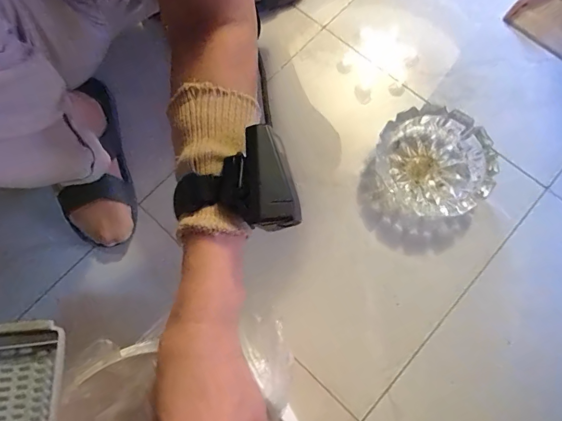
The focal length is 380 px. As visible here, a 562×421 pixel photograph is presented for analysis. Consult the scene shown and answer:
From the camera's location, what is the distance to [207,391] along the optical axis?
0.238m

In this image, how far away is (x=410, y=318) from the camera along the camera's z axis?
0.499 m

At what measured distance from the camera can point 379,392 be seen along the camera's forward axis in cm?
47.5

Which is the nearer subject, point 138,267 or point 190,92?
point 190,92

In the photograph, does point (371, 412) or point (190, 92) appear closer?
point (190, 92)

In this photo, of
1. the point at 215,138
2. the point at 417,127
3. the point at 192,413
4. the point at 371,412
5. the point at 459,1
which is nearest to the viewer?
the point at 192,413

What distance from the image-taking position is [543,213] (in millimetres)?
587

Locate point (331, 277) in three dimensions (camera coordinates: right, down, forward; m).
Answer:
(0.067, 0.089, 0.517)

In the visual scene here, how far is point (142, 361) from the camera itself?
0.321 metres

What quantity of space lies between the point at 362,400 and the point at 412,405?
6.6cm

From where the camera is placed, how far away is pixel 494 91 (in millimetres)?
744

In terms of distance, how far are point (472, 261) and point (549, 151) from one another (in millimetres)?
297

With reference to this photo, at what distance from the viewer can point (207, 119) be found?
10.46 inches

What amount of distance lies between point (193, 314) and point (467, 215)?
41.7cm

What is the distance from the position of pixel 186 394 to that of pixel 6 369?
0.139 meters

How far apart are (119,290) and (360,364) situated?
32.6 centimetres

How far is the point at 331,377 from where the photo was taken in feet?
1.558

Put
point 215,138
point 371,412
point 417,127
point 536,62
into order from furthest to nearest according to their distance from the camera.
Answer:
point 536,62, point 417,127, point 371,412, point 215,138

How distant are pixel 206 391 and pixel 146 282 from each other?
0.302m

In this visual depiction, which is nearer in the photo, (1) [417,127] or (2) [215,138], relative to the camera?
(2) [215,138]

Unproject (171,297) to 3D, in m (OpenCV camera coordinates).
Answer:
(-0.147, 0.117, 0.505)

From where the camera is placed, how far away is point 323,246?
52.8 cm

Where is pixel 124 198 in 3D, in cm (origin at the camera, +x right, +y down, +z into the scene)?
(-21.1, -1.6, 49.9)
